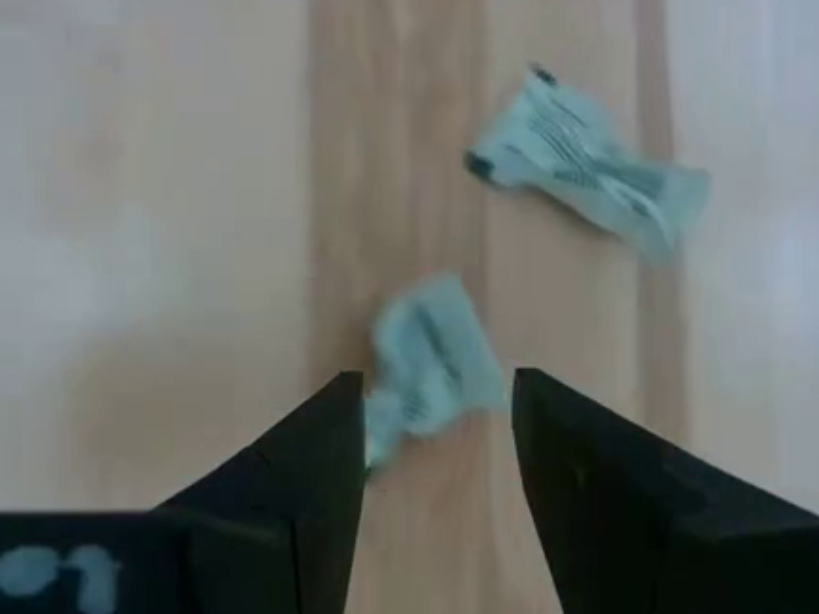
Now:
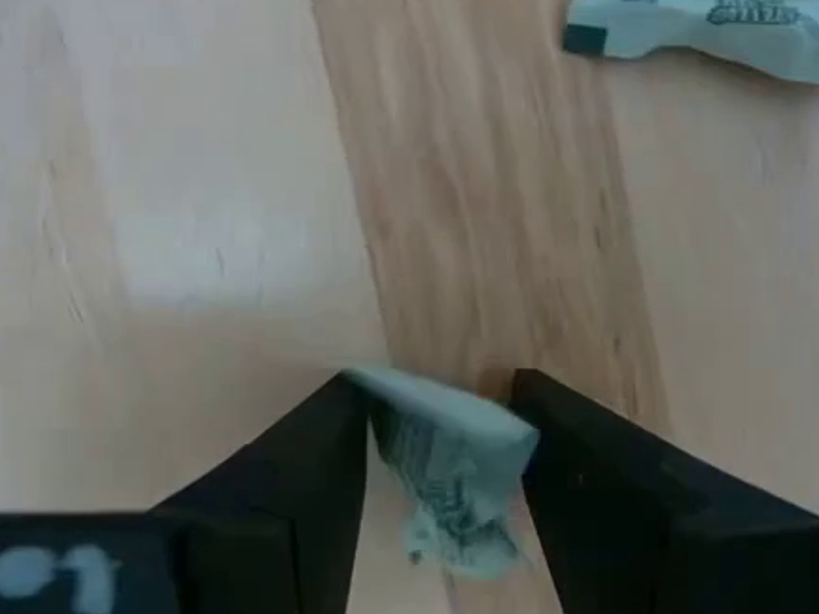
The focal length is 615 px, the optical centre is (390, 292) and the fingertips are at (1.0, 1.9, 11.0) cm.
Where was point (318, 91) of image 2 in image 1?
[303, 154]
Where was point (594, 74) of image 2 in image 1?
[482, 189]
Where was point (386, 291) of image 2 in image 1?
[317, 299]
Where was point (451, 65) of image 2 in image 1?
[393, 159]
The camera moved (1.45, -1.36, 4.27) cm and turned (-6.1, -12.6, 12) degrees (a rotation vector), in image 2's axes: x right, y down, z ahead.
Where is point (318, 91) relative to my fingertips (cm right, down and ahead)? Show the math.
Same point in image 1: (303, 154)
Lens distortion: small
With the camera's turn undone = (303, 154) rotated by (6.1, 12.6, -12) degrees = (403, 93)
Parallax in x = 403 - 318 = 85 px
Pixels from centre = 403 - 390 = 13 px
Depth = (focal length × move right - pixels from centre × move ahead) / parallax = (615 × 1.45 - 13 × 4.27) / 85 = (891.75 - 55.51) / 85 = 836.24 / 85 = 9.8 cm
Right of the camera = (x - centre x) × depth / focal length = (318 - 390) × 9.8 / 615 = -1.1 cm
Down from the camera = (y - centre y) × depth / focal length = (91 - 292) × 9.8 / 615 = -3.2 cm
Offset = (right, down, depth) - fingertips = (-1.1, -3.2, 9.8) - (1.0, 1.9, 11.0) = (-2.1, -5.1, -1.2) cm
Would the fingertips close on that exact spot? no
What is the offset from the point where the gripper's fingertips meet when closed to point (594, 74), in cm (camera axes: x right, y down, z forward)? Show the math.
Same point in image 1: (482, 189)
Lens distortion: small
With the camera's turn undone = (482, 189) rotated by (6.1, 12.6, -12) degrees = (598, 79)
Parallax in y = 79 - 74 = 5 px, too small to triangulate
Depth by eye ≈ 10.2 cm
Right of the camera = (x - centre x) × depth / focal length = (594 - 390) × 10.2 / 615 = 3.4 cm
Down from the camera = (y - centre y) × depth / focal length = (74 - 292) × 10.2 / 615 = -3.6 cm
Offset = (right, down, depth) - fingertips = (3.4, -3.6, 10.2) - (1.0, 1.9, 11.0) = (2.4, -5.5, -0.8) cm
Would the fingertips close on that exact spot? no
